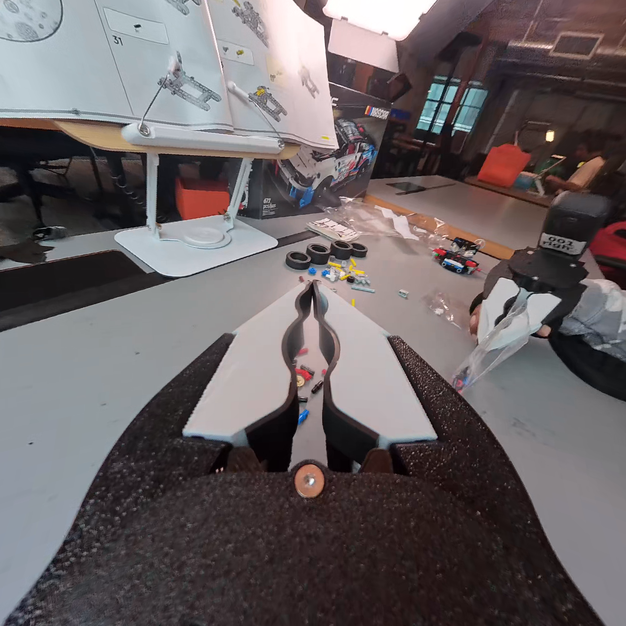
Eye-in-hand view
Depth of the white stand at pixel <196, 247> from the viewer? No need to be exact. 424 mm.
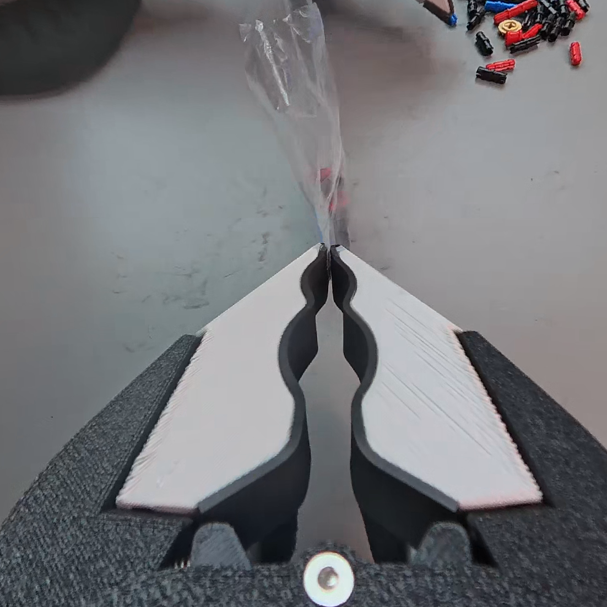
Depth of the spot at <228, 369> from the viewer? No need to be exact. 89 mm.
